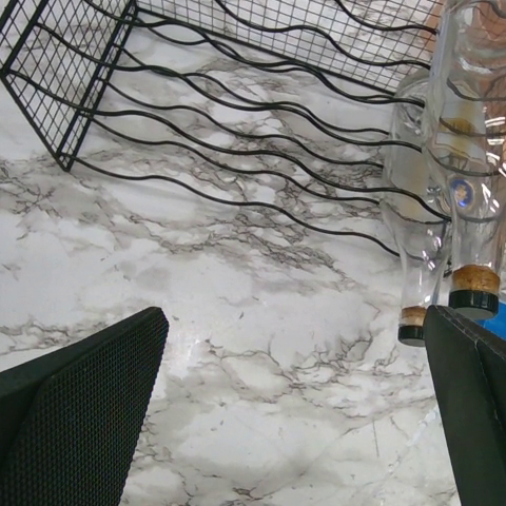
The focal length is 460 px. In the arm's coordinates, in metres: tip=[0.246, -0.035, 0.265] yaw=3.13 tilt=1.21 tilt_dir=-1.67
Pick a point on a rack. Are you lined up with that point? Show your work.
Rack: at (77, 52)
Where the gripper would land, going straight down: (238, 377)
Error right in the image ≈ -0.166 m
Error up in the image ≈ 0.297 m
Image right, in the arm's axes = (cos(yaw), sin(yaw)) = (cos(3.13), sin(3.13)) = (-1.000, 0.012)
Image up, in the arm's axes = (-sin(yaw), cos(yaw)) = (-0.012, -1.000)
Move = error right × image right + error up × image up = -0.166 × (-1.000, 0.012) + 0.297 × (-0.012, -1.000) = (0.162, -0.299) m
Target = tip + move = (0.246, -0.035) + (0.162, -0.299) = (0.408, -0.334) m
Distance to move = √(0.162² + (-0.299)²) = 0.340 m
Lined up (within 0.02 m)? 0.340 ≥ 0.02, so no
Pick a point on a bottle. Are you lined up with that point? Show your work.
Bottle: at (490, 111)
Where the gripper would land, going straight down: (238, 377)
Error right in the image ≈ 0.138 m
Error up in the image ≈ 0.152 m
Image right, in the arm's axes = (cos(yaw), sin(yaw)) = (cos(3.13), sin(3.13)) = (-1.000, 0.012)
Image up, in the arm's axes = (-sin(yaw), cos(yaw)) = (-0.012, -1.000)
Move = error right × image right + error up × image up = 0.138 × (-1.000, 0.012) + 0.152 × (-0.012, -1.000) = (-0.140, -0.150) m
Target = tip + move = (0.246, -0.035) + (-0.140, -0.150) = (0.106, -0.185) m
Distance to move = √((-0.140)² + (-0.150)²) = 0.205 m
Lined up (within 0.02 m)? 0.205 ≥ 0.02, so no
